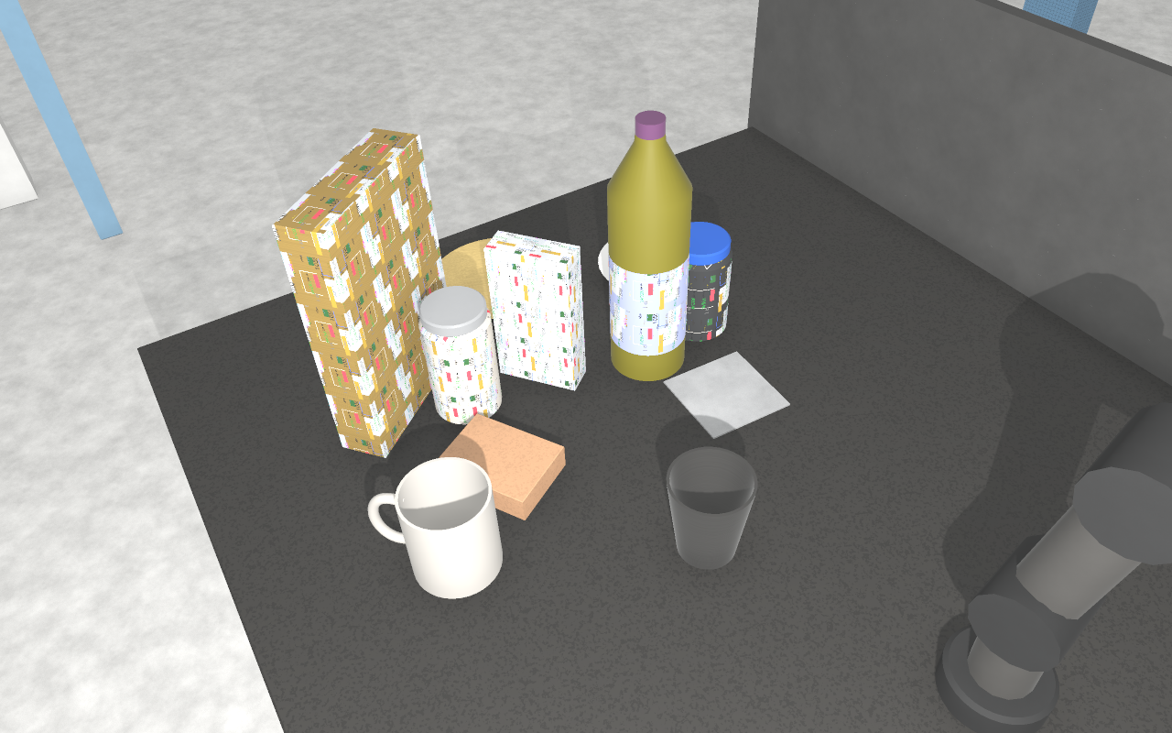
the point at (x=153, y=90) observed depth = 3.250 meters.
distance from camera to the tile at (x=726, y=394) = 1.043 meters.
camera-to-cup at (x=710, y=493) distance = 0.888 meters.
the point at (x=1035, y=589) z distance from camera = 0.645 meters.
